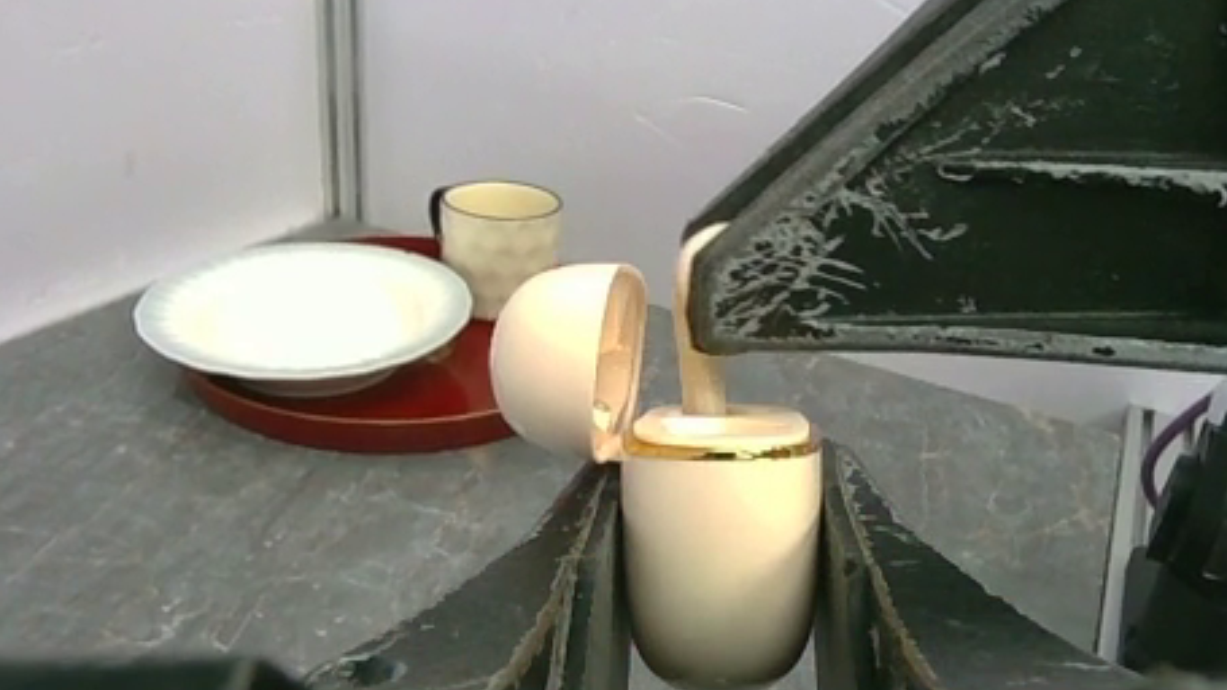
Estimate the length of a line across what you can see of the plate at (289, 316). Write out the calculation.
True size: about 20.2 cm
Edges: (136, 319), (467, 319)
Apparent size = 467 - 136 = 331 px
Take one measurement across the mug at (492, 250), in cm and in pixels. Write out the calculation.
True size: about 8.2 cm
Edges: (443, 250), (556, 250)
Apparent size = 556 - 443 = 113 px
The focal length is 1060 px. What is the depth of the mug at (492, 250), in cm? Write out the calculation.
Distance from the camera = focal length * true size / apparent size = 1060 * 8.2 / 113 = 76.9 cm
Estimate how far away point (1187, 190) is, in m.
0.13
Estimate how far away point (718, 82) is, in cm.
83.1
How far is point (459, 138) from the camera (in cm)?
93.8
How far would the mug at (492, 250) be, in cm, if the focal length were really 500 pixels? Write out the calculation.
Distance from the camera = focal length * true size / apparent size = 500 * 8.2 / 113 = 36.3 cm
